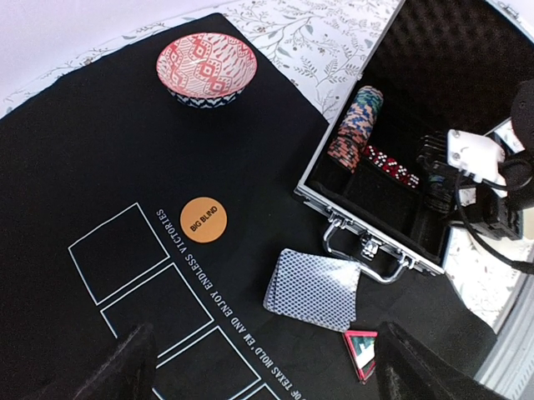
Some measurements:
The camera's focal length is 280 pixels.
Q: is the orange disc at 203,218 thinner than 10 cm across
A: Yes
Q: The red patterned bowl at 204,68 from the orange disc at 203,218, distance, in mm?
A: 204 mm
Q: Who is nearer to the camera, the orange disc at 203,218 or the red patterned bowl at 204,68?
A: The orange disc
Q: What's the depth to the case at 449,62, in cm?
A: 27.7 cm
